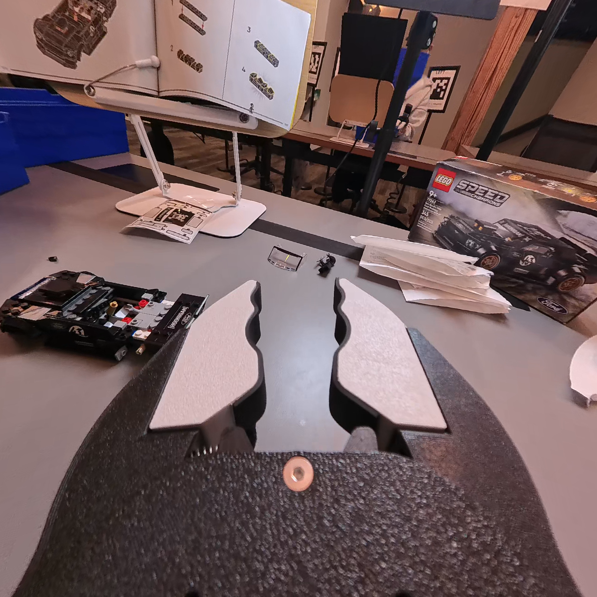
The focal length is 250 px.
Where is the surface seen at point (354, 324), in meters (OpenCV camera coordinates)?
(0.021, 0.010, 0.095)

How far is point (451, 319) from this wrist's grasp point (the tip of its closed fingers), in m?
0.269

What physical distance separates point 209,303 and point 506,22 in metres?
2.724

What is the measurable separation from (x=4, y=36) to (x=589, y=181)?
2.004 metres

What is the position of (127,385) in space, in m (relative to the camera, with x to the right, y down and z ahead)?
(-0.049, 0.025, 0.072)

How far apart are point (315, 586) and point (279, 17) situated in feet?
1.503

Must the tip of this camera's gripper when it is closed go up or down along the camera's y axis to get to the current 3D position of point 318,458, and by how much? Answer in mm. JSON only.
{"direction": "down", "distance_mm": 42}

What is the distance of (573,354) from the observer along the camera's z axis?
30.4cm

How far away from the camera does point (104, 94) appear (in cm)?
31.1

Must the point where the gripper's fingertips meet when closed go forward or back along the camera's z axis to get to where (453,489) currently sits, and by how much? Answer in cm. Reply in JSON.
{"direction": "back", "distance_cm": 9.7}

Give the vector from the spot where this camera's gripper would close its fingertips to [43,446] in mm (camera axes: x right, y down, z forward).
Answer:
(-163, 104, 17)

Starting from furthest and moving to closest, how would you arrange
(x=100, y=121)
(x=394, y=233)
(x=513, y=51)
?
(x=513, y=51) → (x=100, y=121) → (x=394, y=233)

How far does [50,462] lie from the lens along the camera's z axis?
0.510 ft

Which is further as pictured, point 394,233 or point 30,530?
point 394,233

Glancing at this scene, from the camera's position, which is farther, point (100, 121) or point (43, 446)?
point (100, 121)

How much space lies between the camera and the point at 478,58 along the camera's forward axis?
11.308 ft

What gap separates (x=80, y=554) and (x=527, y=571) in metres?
0.071

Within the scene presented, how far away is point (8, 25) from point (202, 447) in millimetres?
508

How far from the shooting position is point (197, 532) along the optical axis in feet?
0.138

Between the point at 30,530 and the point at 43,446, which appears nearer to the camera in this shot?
the point at 30,530

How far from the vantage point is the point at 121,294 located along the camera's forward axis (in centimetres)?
24.9

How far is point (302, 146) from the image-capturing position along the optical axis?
5.258 ft

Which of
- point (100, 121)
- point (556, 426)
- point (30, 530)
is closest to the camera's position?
point (30, 530)

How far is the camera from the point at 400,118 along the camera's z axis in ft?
5.556

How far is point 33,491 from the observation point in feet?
0.473

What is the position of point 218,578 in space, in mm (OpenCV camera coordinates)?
(-12, 42, 38)

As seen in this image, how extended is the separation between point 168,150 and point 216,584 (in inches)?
114.73
